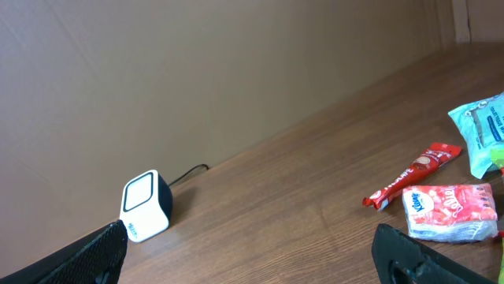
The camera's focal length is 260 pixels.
Relative to my gripper, is the tissue packet at pixel column 450, row 210 on the left or the right?

Right.

How far should the hand move laterally to line up with the light blue packet at pixel column 476, row 117?

Roughly 0.291 meters right for the light blue packet at pixel column 476, row 117.

0.07 meters forward along the gripper axis — would that still leave it short of the tissue packet at pixel column 450, row 210?

yes

In order to align with the red wrapper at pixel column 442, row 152, should the arm translate left or right?

right

How far forward must the end effector still travel before its fingertips draw even with the red wrapper?

The red wrapper: 0.226 meters.

